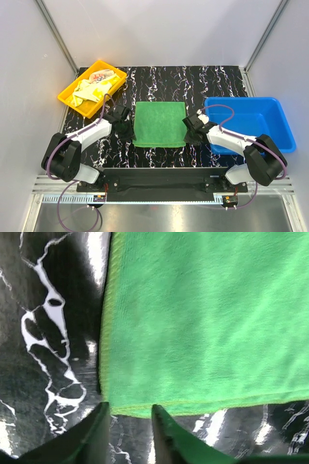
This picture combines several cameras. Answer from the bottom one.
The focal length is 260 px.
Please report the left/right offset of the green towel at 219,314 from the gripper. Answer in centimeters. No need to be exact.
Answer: 6 cm right
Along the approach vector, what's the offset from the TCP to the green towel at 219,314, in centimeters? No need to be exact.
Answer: 6 cm
